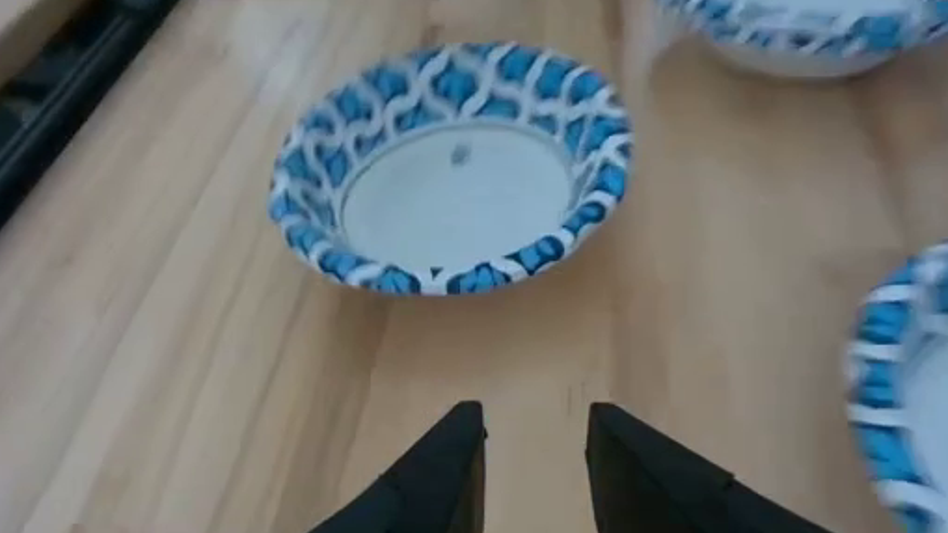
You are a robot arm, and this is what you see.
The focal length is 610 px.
Along its own axes, the gripper should go toward the blue-and-white rimmed bowl at (x=455, y=161) by three centimetres left and three centimetres up.
Counting only the direction the gripper points, the blue-and-white rimmed bowl at (x=455, y=161) is ahead of the jaw tips by twenty-seven centimetres.
